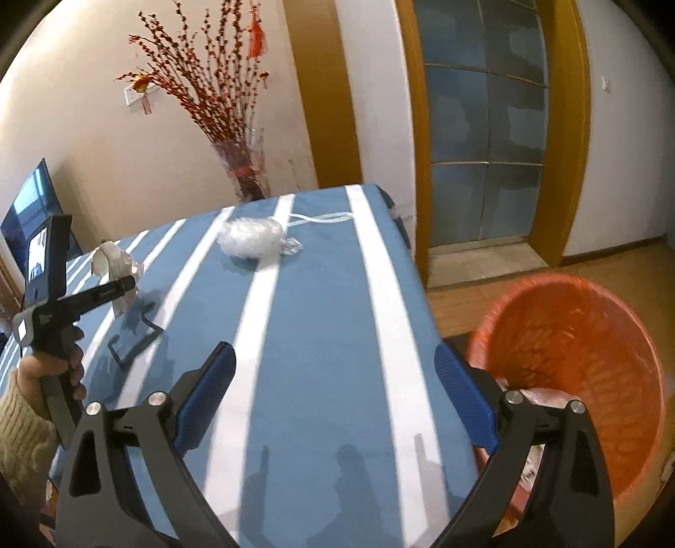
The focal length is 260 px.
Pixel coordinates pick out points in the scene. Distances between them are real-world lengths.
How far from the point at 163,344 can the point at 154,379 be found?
0.046 meters

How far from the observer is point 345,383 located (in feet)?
0.598

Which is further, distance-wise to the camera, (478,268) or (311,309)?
(478,268)

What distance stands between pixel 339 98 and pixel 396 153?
0.926 feet

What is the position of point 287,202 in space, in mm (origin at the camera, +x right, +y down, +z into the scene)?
(-92, -137, 470)

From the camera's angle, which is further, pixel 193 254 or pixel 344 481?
pixel 193 254

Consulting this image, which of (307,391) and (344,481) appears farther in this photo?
(307,391)

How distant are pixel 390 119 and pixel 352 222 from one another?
615 millimetres

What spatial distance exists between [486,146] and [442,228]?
21.40 inches

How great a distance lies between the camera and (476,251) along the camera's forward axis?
1442 millimetres

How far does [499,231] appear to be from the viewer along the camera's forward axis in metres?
1.389

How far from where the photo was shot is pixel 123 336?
245 mm

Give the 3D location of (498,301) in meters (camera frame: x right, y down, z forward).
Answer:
(0.165, 0.026, 0.224)

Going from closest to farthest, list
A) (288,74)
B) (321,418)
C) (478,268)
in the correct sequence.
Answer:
(321,418) < (288,74) < (478,268)

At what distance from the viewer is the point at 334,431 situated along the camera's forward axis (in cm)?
15.3

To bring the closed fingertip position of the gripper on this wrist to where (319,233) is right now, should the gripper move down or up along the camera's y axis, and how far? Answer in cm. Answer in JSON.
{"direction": "up", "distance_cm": 9.6}

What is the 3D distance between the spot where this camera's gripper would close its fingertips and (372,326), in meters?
0.099

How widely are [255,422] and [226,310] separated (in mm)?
136

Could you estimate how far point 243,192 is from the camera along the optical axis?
58.8 cm

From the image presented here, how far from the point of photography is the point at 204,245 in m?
0.391

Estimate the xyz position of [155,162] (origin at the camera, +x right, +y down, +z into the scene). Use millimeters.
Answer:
(-725, -454, 779)

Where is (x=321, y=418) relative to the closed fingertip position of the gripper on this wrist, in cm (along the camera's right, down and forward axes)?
(-1.1, 6.4, 3.3)

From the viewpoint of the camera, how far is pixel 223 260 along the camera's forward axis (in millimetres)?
345

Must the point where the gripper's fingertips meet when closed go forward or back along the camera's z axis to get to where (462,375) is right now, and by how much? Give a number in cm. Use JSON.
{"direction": "back", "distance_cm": 4.6}

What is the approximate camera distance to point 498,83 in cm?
83.1

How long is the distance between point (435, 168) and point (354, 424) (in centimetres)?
128.5

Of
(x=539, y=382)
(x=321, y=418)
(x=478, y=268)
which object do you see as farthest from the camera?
(x=478, y=268)
